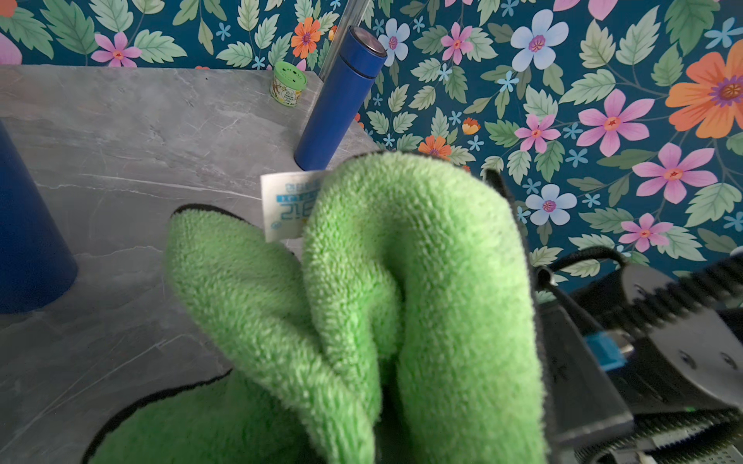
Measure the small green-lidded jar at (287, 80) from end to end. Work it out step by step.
Physical size ≈ 7.8 cm
Endpoints: (278, 101), (295, 66)
Size in the image = √((295 - 278)² + (101 - 66)²) = 39 px
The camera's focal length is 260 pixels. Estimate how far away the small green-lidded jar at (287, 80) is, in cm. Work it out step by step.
Distance from the camera = focal length · physical size / size in the image = 260 · 7.8 / 39 = 52.0 cm
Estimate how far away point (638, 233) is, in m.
0.466
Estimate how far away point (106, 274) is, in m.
0.260
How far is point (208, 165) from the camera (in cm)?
38.0
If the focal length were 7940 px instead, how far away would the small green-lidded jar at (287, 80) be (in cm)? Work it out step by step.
Distance from the camera = focal length · physical size / size in the image = 7940 · 7.8 / 39 = 1588.0 cm
